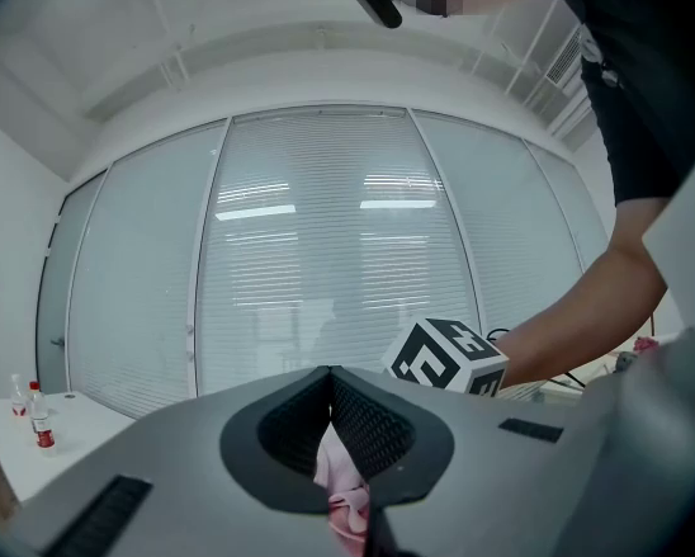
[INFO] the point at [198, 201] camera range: 68.7 centimeters.
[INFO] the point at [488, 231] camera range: 78.9 centimeters.
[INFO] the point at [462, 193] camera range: 82.3 centimeters.
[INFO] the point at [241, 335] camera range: 60.2 centimeters.
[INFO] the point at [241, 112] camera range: 82.9 centimeters.
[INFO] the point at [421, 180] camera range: 81.9 centimeters.
